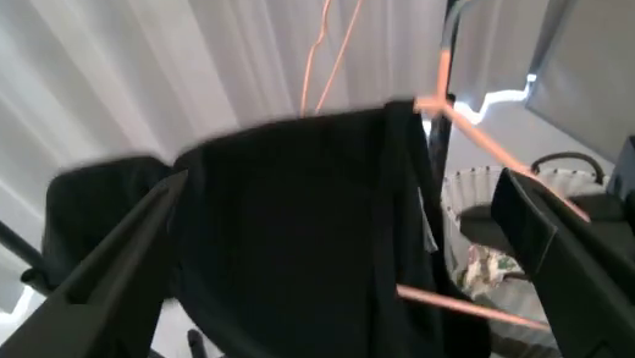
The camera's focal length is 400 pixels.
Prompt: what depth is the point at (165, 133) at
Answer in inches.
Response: 46.9 in.

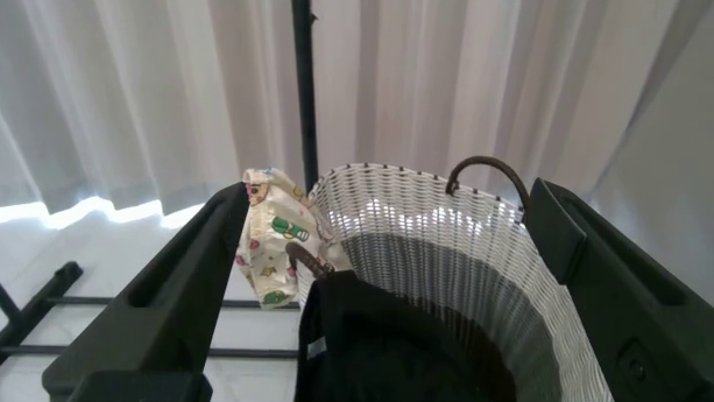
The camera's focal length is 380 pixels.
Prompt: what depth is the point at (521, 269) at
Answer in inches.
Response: 22.4 in.

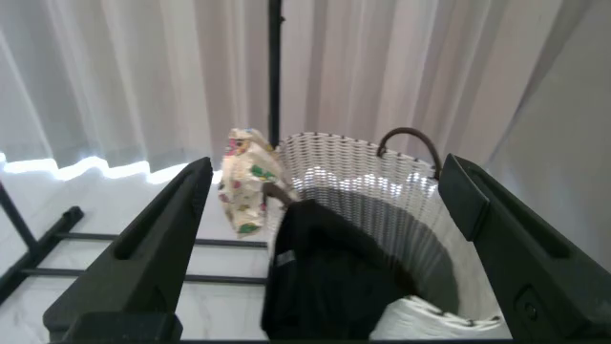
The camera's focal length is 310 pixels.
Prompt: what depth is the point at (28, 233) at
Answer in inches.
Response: 34.0 in.

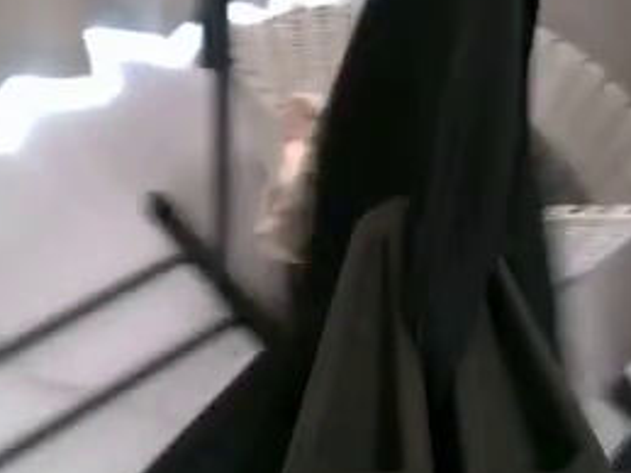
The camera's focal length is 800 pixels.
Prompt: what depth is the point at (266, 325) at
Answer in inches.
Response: 46.1 in.

